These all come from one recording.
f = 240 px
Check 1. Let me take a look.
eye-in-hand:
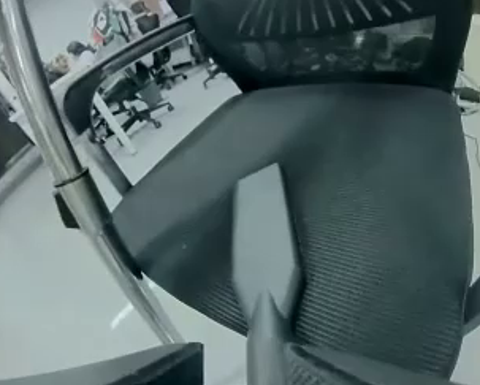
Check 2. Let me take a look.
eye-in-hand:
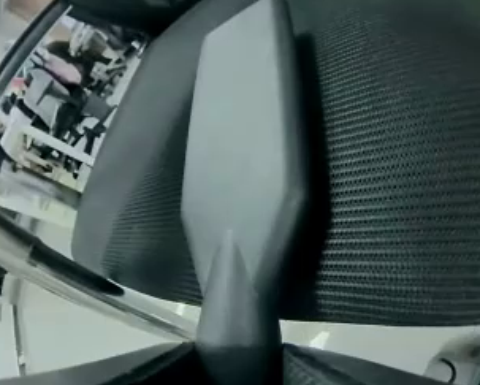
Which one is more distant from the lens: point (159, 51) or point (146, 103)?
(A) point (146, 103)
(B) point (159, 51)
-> (B)
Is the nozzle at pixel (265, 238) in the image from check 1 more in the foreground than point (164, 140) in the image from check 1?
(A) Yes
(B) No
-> (A)
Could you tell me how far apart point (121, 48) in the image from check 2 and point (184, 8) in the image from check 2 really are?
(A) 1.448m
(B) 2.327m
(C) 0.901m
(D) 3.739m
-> (B)
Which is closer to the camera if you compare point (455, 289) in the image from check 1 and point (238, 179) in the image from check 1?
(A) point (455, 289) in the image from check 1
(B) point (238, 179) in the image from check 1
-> (A)
